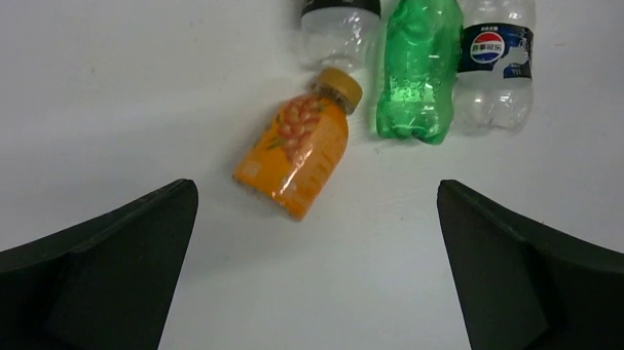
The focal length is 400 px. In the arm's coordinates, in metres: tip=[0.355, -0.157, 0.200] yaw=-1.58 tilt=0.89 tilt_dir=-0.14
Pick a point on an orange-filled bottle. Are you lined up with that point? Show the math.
Orange-filled bottle: pixel (298, 151)
Where the gripper would land if lowered straight down: (296, 166)
Offset right in the picture ~ 0.002 m
Offset up in the picture ~ 0.010 m
Picture right, in the arm's axes = (cos(yaw), sin(yaw)) = (cos(-1.58), sin(-1.58)) = (-0.009, -1.000)
Picture up, in the arm's axes = (-sin(yaw), cos(yaw)) = (1.000, -0.009)
Move = offset right * picture right + offset up * picture up = 0.002 * (-0.009, -1.000) + 0.010 * (1.000, -0.009) = (0.010, -0.002) m
New position = tip + move = (0.355, -0.157) + (0.010, -0.002) = (0.365, -0.159) m
Length of the move = sqrt(0.010**2 + (-0.002)**2) = 0.010 m
Lined up (within 0.02 m)? 0.010 < 0.02, so yes
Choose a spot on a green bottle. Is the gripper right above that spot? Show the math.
Green bottle: pixel (424, 30)
Where the gripper would land if lowered straight down: (296, 166)
Offset right in the picture ~ 0.103 m
Offset up in the picture ~ 0.104 m
Picture right, in the arm's axes = (cos(yaw), sin(yaw)) = (cos(-1.58), sin(-1.58)) = (-0.009, -1.000)
Picture up, in the arm's axes = (-sin(yaw), cos(yaw)) = (1.000, -0.009)
Move = offset right * picture right + offset up * picture up = 0.103 * (-0.009, -1.000) + 0.104 * (1.000, -0.009) = (0.103, -0.104) m
New position = tip + move = (0.355, -0.157) + (0.103, -0.104) = (0.458, -0.261) m
Length of the move = sqrt(0.103**2 + (-0.104)**2) = 0.146 m
Lined up (within 0.02 m)? 0.146 >= 0.02, so no
